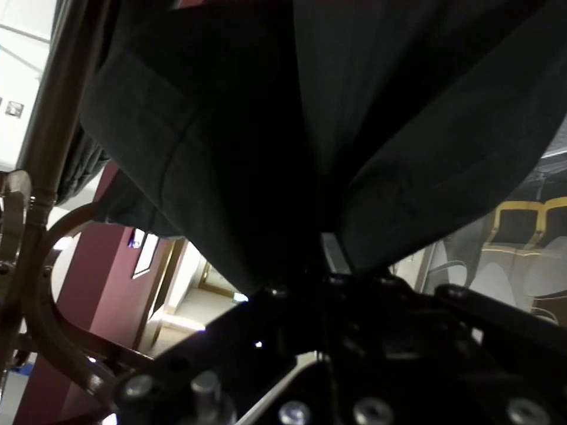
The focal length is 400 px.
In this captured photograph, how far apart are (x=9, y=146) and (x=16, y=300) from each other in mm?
2294

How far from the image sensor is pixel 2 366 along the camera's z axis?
368 mm

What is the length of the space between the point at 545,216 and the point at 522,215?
0.789 ft

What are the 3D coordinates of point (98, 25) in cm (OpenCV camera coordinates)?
(-19.0, -19.2, 40.5)

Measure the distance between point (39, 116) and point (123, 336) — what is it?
2448 mm

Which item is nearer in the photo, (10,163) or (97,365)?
(97,365)

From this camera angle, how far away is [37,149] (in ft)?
1.262

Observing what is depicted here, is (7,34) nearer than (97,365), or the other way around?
(97,365)

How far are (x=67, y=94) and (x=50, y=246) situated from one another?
152 millimetres

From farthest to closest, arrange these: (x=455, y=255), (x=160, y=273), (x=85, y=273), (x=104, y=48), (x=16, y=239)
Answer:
(x=455, y=255)
(x=160, y=273)
(x=85, y=273)
(x=104, y=48)
(x=16, y=239)

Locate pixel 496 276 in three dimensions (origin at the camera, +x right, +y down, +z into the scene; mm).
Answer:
(1878, 567, 3686)

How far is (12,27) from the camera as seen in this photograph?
170.5 centimetres

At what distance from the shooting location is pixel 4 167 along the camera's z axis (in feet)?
7.215

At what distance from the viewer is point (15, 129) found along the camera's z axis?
2.214 m

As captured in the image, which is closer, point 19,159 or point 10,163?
point 19,159

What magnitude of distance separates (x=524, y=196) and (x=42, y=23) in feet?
13.189

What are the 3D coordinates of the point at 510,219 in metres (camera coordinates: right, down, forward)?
(2.115, 0.069, 3.898)

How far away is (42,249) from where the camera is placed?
14.81 inches

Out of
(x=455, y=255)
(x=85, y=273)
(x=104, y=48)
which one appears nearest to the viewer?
(x=104, y=48)

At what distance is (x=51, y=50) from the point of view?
1.294ft

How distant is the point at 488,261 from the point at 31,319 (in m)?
4.107

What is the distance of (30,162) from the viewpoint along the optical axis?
0.384 meters

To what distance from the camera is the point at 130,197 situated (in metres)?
0.363
